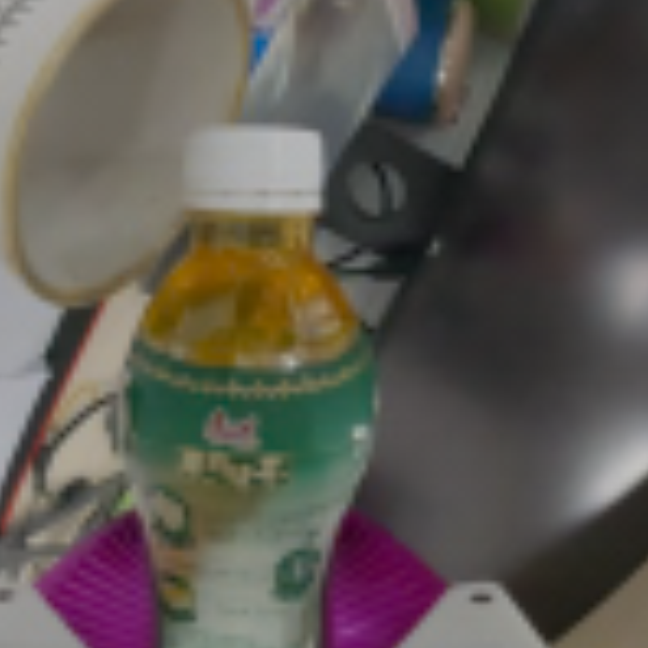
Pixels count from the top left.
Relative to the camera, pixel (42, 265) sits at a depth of 5 in.
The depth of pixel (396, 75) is 17 in.
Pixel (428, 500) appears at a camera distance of 18 in.
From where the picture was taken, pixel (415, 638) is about 4 in away.
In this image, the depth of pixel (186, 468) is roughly 4 in.
